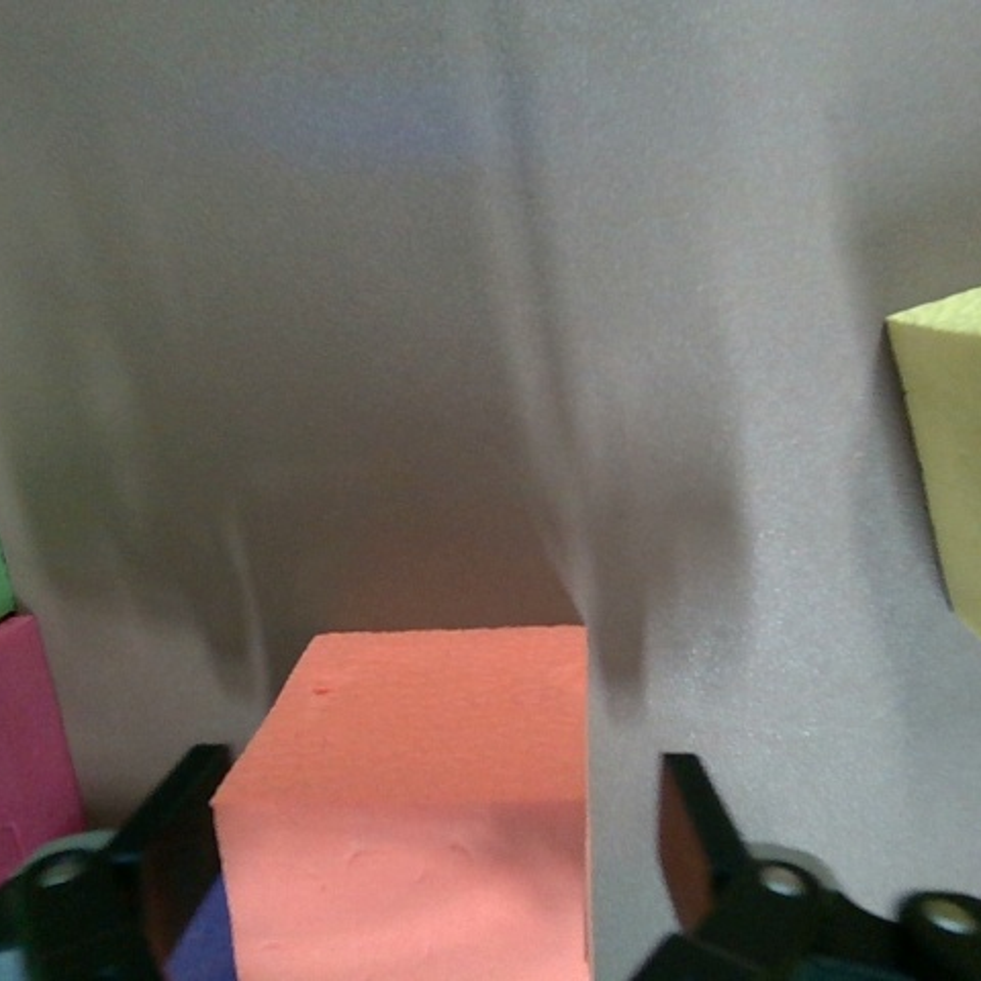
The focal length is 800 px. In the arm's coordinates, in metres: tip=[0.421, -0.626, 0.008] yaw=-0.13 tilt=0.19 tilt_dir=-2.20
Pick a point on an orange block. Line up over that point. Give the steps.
Orange block: at (401, 808)
Going straight down, the gripper lands at: (447, 798)
Error right in the picture ≈ 0.001 m
Error up in the picture ≈ 0.029 m
Picture right, in the arm's axes = (cos(yaw), sin(yaw)) = (cos(-0.13), sin(-0.13)) = (0.992, -0.130)
Picture up, in the arm's axes = (-sin(yaw), cos(yaw)) = (0.130, 0.992)
Move = error right * picture right + error up * picture up = 0.001 * (0.992, -0.130) + 0.029 * (0.130, 0.992) = (0.005, 0.029) m
Target = tip + move = (0.421, -0.626) + (0.005, 0.029) = (0.426, -0.597) m
Distance to move = sqrt(0.005^2 + 0.029^2) = 0.029 m
Already lined up (within 0.02 m)? 0.029 >= 0.02, so no
